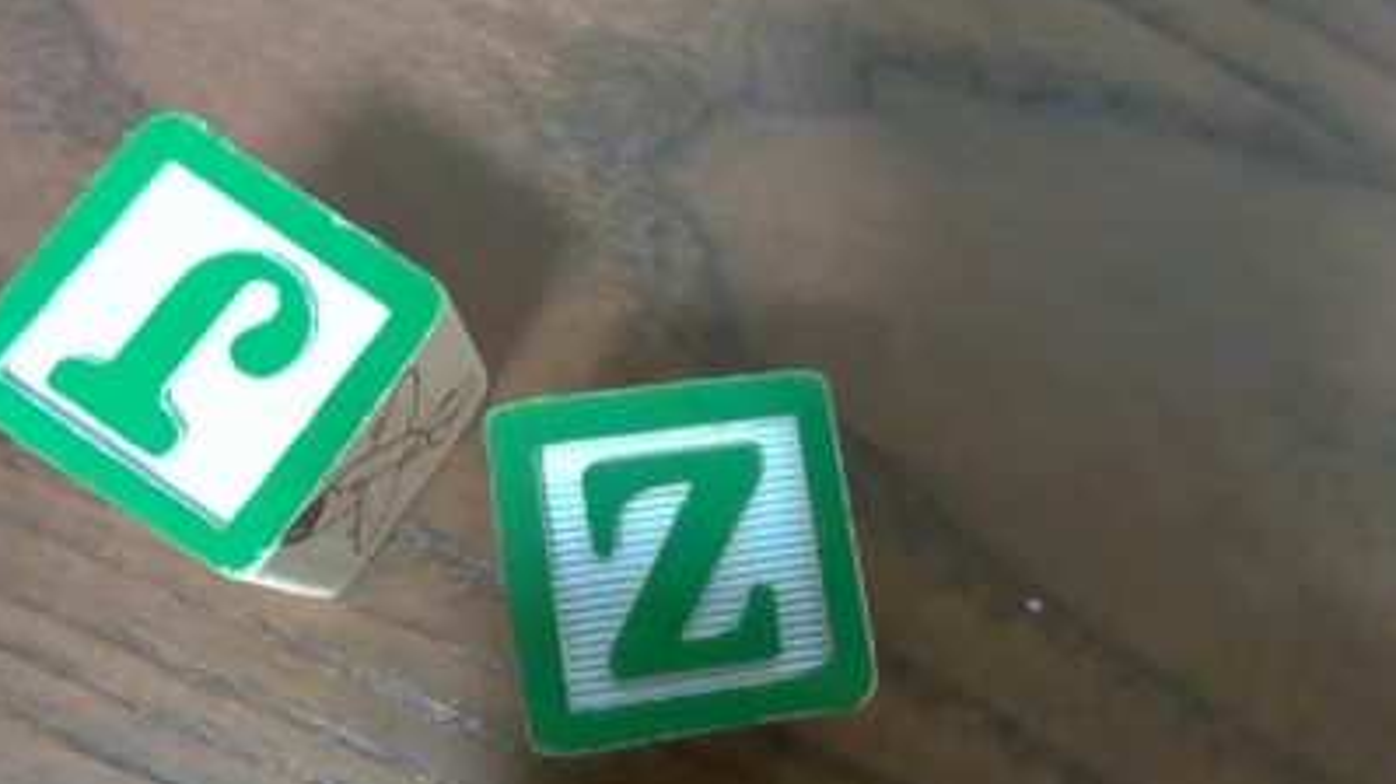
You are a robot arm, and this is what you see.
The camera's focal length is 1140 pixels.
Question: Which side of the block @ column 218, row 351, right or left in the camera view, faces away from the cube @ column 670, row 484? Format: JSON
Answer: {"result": "left"}

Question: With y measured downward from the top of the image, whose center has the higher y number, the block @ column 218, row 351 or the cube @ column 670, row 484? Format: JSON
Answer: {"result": "the cube"}

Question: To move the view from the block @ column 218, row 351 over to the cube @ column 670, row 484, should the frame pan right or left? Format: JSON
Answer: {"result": "right"}

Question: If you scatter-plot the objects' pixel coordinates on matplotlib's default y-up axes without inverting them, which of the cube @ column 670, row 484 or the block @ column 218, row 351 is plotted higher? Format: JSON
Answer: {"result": "the cube"}

